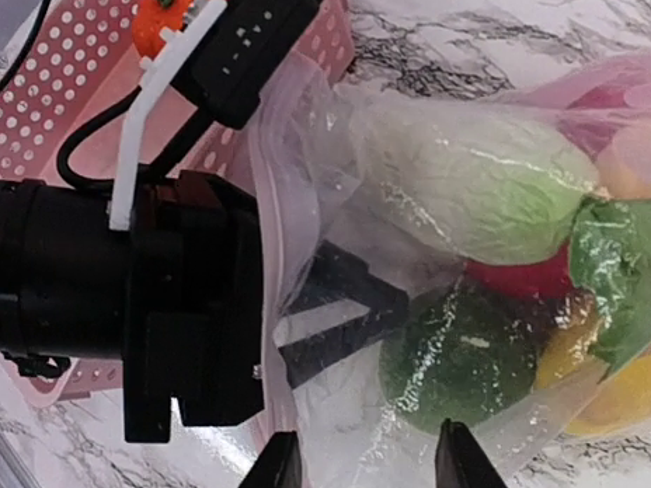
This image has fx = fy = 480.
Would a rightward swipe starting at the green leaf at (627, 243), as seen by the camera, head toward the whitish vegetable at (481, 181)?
no
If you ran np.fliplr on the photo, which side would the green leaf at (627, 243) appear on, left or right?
left
